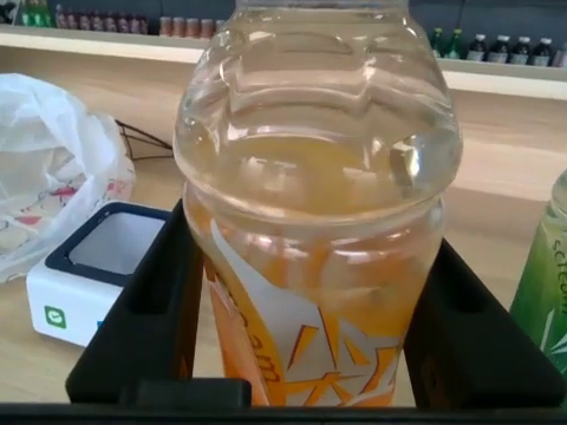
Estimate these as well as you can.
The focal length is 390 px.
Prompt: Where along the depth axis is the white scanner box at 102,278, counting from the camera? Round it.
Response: 28 cm.

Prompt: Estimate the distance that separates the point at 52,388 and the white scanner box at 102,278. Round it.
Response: 8 cm.

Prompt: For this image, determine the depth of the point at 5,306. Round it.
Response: 32 cm.

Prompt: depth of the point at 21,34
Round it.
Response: 59 cm.

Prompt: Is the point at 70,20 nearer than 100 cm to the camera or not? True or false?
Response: False.

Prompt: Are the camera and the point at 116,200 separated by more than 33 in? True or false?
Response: False.

